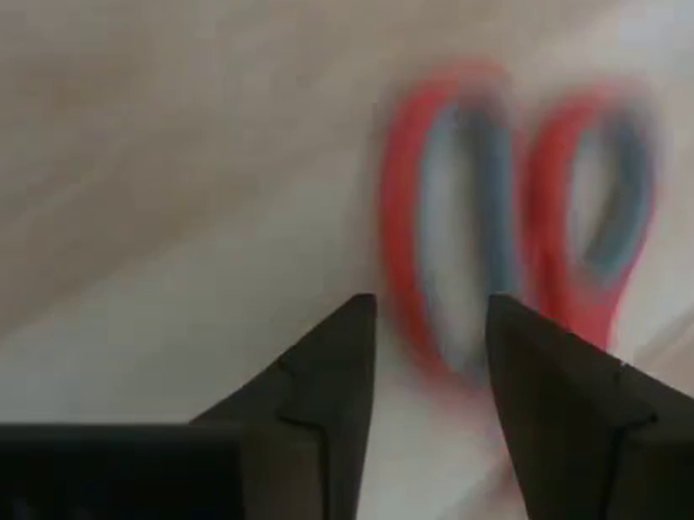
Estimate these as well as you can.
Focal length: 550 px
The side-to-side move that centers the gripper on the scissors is 36 millimetres right.
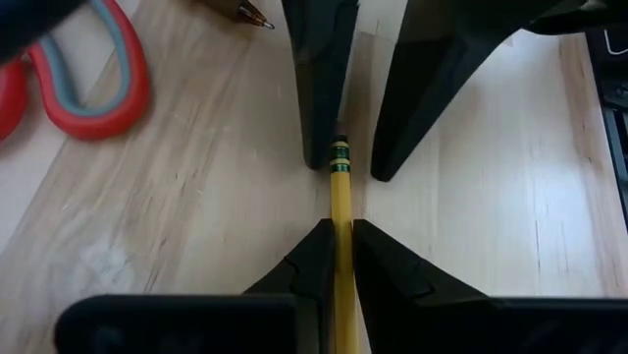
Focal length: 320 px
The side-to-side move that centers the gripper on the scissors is 83 millimetres left.
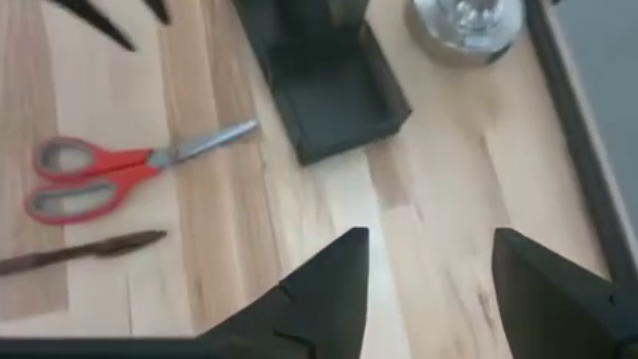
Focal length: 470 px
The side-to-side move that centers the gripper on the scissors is 247 millimetres left.
